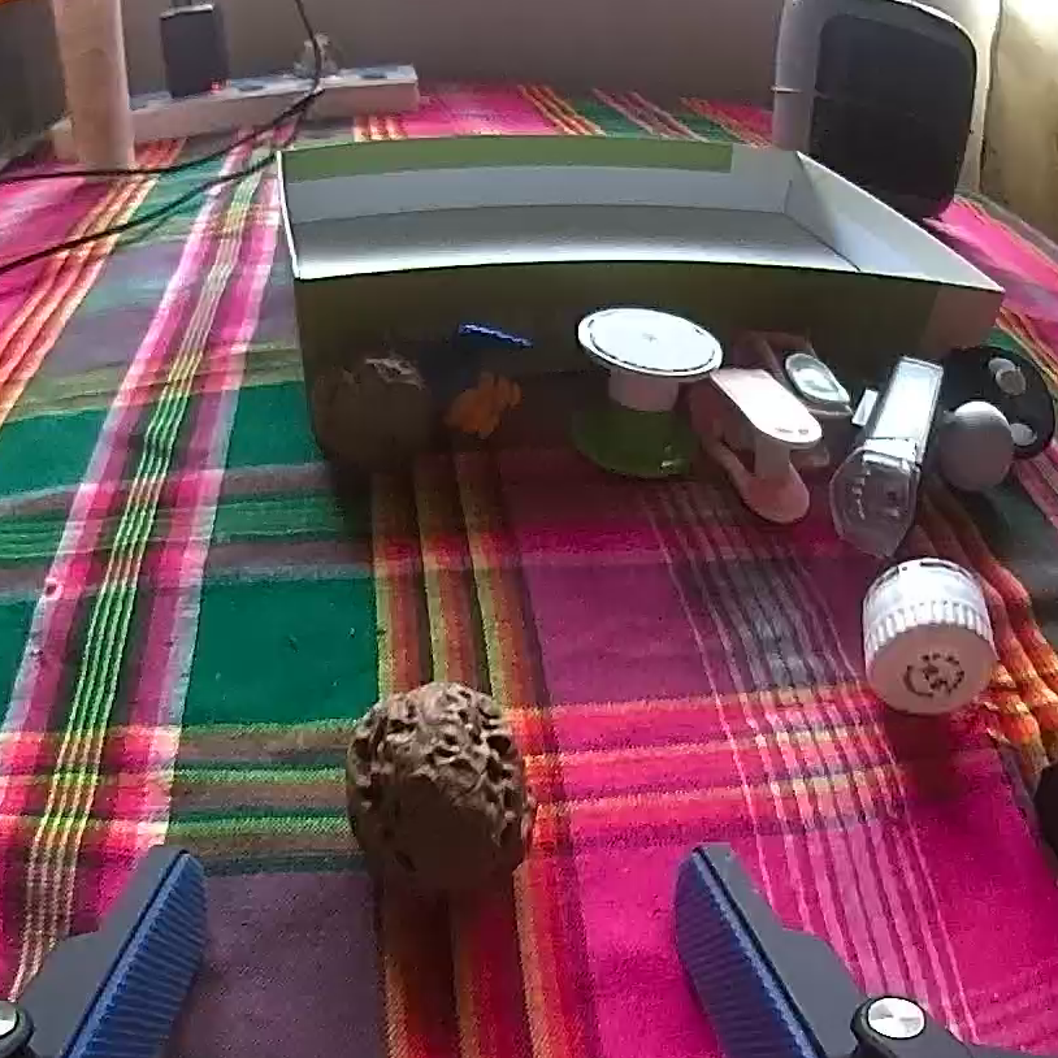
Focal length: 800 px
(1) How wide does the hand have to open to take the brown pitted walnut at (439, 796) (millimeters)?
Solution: Maybe 26 mm.
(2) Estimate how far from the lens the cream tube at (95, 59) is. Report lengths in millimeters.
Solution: I'd estimate 322 mm.
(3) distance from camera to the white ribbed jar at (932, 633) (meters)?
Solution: About 0.127 m.
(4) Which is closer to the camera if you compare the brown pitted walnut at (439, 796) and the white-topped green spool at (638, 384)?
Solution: The brown pitted walnut, it seems.
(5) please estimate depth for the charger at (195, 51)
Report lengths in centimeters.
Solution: Roughly 41.7 cm from the viewpoint.
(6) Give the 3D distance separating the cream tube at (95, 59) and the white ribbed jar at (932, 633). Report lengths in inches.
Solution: ~18.4 in
